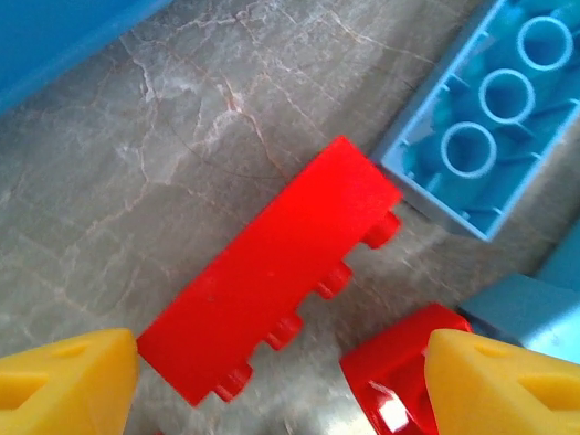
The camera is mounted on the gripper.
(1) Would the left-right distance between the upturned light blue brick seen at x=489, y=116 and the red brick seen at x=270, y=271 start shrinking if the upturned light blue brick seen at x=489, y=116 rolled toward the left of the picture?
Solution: Yes.
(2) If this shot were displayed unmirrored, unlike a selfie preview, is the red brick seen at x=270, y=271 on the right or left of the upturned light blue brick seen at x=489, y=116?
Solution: Left.
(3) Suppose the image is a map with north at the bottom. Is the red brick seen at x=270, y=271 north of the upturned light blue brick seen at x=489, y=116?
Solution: Yes.
